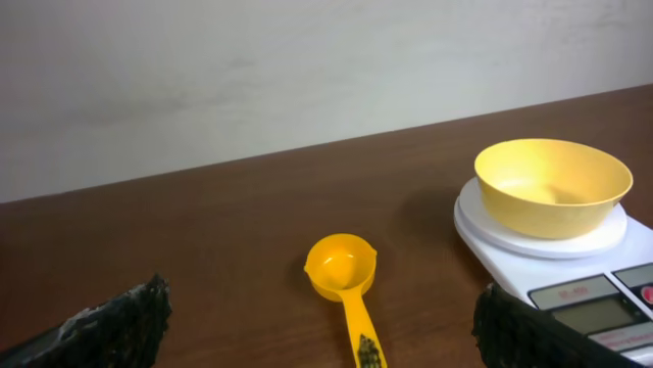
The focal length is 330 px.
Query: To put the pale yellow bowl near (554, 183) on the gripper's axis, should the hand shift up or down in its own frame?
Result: down
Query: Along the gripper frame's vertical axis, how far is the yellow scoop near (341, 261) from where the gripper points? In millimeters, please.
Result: down: 141 millimeters
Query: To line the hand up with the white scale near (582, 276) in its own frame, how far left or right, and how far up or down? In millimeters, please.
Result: right: 207 millimeters; down: 112 millimeters
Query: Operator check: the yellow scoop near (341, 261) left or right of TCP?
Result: right
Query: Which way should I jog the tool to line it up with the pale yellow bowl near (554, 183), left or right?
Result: right
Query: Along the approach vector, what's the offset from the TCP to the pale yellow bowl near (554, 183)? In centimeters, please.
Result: approximately 23.6 centimeters
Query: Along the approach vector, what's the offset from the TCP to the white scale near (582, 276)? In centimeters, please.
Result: approximately 13.6 centimeters
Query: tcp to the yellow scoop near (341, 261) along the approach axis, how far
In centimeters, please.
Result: approximately 19.2 centimeters
